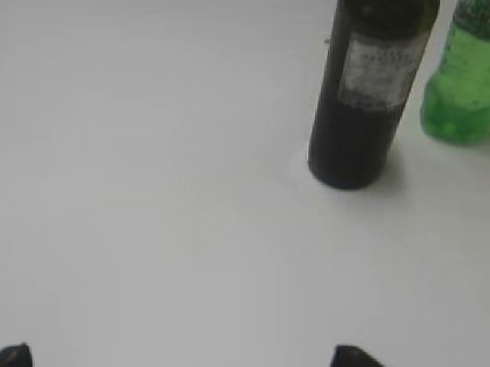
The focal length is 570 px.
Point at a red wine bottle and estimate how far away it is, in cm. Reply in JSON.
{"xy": [387, 13], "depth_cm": 33.9}
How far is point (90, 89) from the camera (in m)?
0.527
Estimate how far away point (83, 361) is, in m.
0.355
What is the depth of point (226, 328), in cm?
36.7
